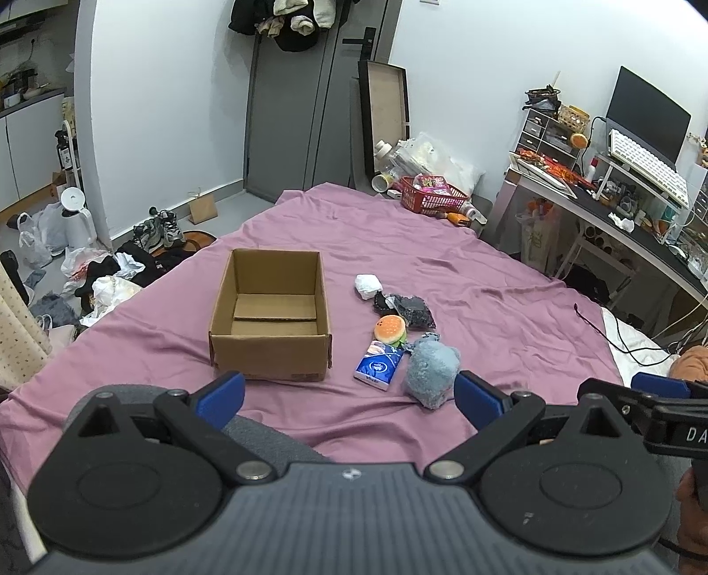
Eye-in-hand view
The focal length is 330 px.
**Question:** Estimate, in the real 3D scene, the distance from the point at x=277, y=145 to the point at x=479, y=128. Measure in centimetres. Tell me briefly.
**Answer:** About 104.3 centimetres apart.

**Question:** What's the straight distance from the point at x=211, y=350 over to the point at x=194, y=129? Measure in centimetres. Tell me briefly.
**Answer:** 141.3 centimetres or so.

**Question:** Which sits in front relative to the camera, the point at x=444, y=183 or the point at x=277, y=145? Answer in a sentence.
**Answer:** The point at x=444, y=183 is the nearer one.

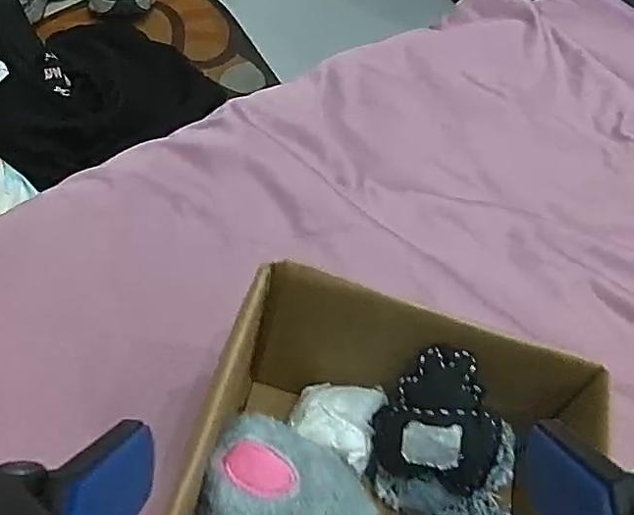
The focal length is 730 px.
**Question:** Estimate, in the real 3D scene, the distance from the point at x=571, y=398 to the point at x=448, y=39. Measure in centimetres. Tell me briefly.
**Answer:** About 32.3 centimetres apart.

**Question:** What's the straight distance from the point at x=391, y=410 over to the point at x=5, y=264? Measure in centimetres. Tell me briefly.
**Answer:** 21.1 centimetres or so.

**Question:** Which sits in front relative to the camera, the point at x=5, y=264 or the point at x=571, y=398? Answer in a sentence.
**Answer:** The point at x=571, y=398 is the nearer one.

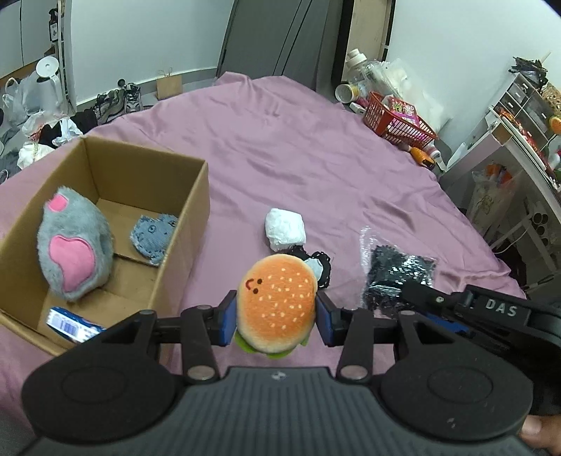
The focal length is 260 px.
**Question:** Estimate, in the real 3D scene, the distance from the point at x=348, y=238 to the point at x=192, y=211. Measure in centimetres. Tell me briefly.
**Answer:** About 21.1 centimetres apart.

**Question:** What's the straight distance from the point at x=246, y=14 over to the point at x=443, y=206? Measure in centimetres. Tell me briefly.
**Answer:** 140.0 centimetres or so.

**Question:** Which sits in front relative to the camera, the point at x=246, y=14 or the point at x=443, y=206? Answer in a sentence.
**Answer:** The point at x=443, y=206 is the nearer one.

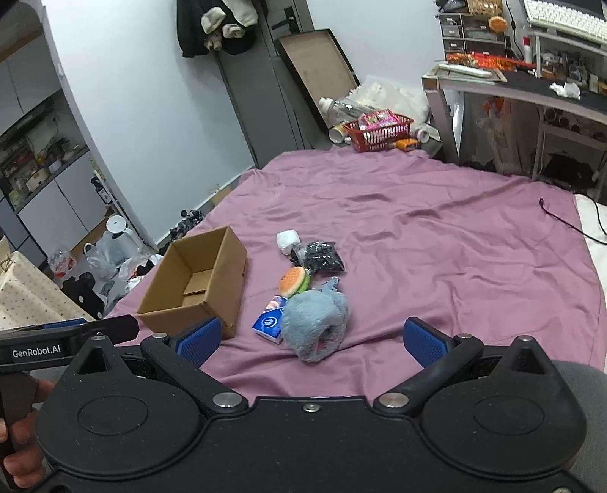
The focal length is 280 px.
**Question:** Estimate, in the real 3D scene, the distance from the point at x=424, y=140 to the point at x=286, y=278. Measure in centimetres. Tell me briefly.
**Answer:** About 64.6 centimetres apart.

**Question:** What's the straight distance from the point at x=315, y=237 over to the point at x=231, y=292? Measure in centimetres. Tell me briefly.
**Answer:** 19.6 centimetres or so.

**Question:** Which sits in front relative to the camera, the point at x=231, y=292 or the point at x=472, y=332? Answer in a sentence.
**Answer:** The point at x=472, y=332 is the nearer one.

